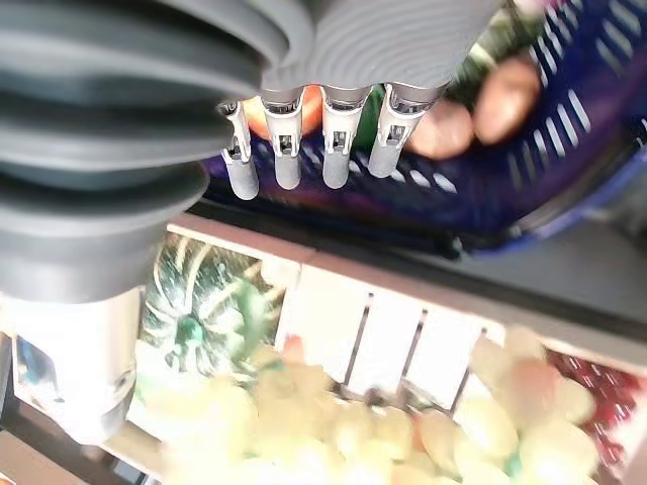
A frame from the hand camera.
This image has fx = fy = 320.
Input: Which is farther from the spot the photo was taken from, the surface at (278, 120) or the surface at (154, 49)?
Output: the surface at (278, 120)
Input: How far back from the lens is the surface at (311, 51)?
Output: ~7.2 centimeters
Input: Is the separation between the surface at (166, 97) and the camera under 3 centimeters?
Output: no
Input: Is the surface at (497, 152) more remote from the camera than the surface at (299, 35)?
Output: yes
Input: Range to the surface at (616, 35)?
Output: ~24.7 centimeters
